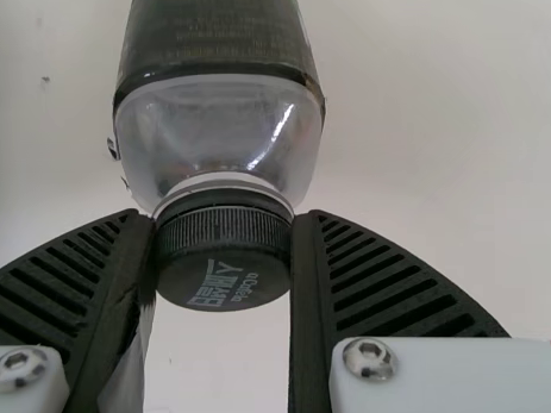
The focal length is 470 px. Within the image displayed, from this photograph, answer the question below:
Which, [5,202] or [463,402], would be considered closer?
[463,402]

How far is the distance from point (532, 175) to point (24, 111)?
0.272 meters

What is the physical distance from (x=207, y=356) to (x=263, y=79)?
0.144 meters

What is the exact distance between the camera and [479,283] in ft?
0.819

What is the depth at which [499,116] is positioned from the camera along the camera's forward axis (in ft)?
0.869

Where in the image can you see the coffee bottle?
(213, 24)

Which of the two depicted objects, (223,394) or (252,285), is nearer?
(252,285)

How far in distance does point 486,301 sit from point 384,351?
204 millimetres

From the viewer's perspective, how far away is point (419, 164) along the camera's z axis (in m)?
0.253

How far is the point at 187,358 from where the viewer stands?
220mm

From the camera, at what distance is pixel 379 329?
8.4 centimetres

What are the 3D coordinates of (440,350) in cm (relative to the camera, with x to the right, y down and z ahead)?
(2.4, 2.1, 7.1)

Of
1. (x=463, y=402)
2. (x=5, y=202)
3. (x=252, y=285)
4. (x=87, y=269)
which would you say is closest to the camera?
(x=463, y=402)

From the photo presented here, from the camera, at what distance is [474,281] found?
24.9 centimetres

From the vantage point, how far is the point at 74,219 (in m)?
0.219

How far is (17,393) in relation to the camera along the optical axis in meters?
0.062

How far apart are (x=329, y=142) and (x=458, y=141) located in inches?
2.91

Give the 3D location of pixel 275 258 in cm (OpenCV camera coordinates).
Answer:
(0.0, 1.3, 11.5)
